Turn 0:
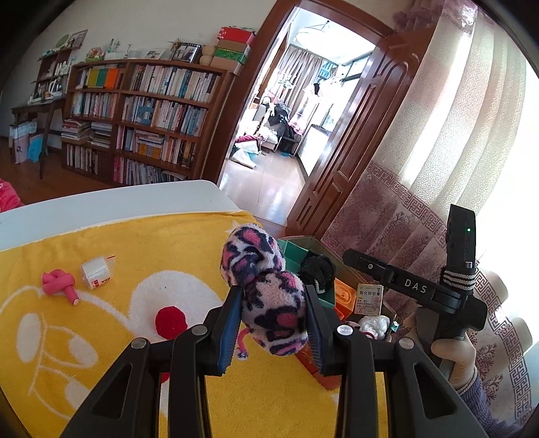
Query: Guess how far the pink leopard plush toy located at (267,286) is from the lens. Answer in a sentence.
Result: The pink leopard plush toy located at (267,286) has a depth from the camera of 10.7 centimetres.
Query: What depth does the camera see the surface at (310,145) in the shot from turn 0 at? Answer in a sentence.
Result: The surface at (310,145) in the shot from turn 0 lies at roughly 394.4 centimetres from the camera.
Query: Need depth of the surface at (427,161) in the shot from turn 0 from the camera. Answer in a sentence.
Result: The distance between the camera and the surface at (427,161) in the shot from turn 0 comes out to 49.5 centimetres.
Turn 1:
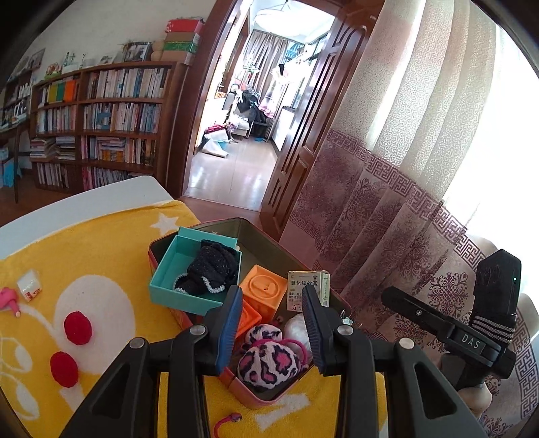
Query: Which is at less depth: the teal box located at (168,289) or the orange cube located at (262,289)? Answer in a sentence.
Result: For the teal box located at (168,289) versus the orange cube located at (262,289), closer to the camera is the teal box.
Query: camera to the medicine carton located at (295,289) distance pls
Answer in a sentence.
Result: The distance from the camera to the medicine carton located at (295,289) is 25.3 centimetres.
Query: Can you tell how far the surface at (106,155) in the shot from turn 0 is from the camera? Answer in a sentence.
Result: Measured from the camera, the surface at (106,155) in the shot from turn 0 is 120.9 centimetres away.
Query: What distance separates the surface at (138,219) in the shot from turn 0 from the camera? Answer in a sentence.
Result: From the lens, the surface at (138,219) in the shot from turn 0 is about 35.2 centimetres away.
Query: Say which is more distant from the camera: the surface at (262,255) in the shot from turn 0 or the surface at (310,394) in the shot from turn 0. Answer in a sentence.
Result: For the surface at (262,255) in the shot from turn 0 versus the surface at (310,394) in the shot from turn 0, the deeper object is the surface at (310,394) in the shot from turn 0.
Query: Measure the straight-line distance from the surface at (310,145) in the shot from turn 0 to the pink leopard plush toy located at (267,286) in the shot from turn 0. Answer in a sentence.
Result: The surface at (310,145) in the shot from turn 0 and the pink leopard plush toy located at (267,286) in the shot from turn 0 sit about 435.2 centimetres from each other.
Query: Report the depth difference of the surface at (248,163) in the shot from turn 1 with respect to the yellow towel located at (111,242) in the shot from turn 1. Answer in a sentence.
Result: The extra depth of the surface at (248,163) in the shot from turn 1 over the yellow towel located at (111,242) in the shot from turn 1 is 256.8 centimetres.
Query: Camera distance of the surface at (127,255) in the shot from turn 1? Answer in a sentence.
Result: Seen from the camera, the surface at (127,255) in the shot from turn 1 lies at a depth of 28.6 centimetres.
